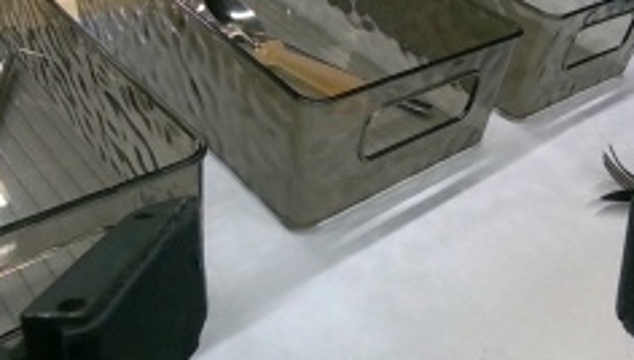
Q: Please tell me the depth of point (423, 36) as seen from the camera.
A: approx. 37.3 cm
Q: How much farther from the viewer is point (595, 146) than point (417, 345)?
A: approx. 12.7 cm
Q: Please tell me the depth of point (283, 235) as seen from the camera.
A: approx. 28.5 cm
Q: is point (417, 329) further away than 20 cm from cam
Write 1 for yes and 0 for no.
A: 1
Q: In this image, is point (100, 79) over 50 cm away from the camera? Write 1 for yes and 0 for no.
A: 0
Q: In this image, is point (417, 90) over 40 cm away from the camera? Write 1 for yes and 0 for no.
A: 0
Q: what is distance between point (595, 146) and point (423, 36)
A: approx. 13.5 cm
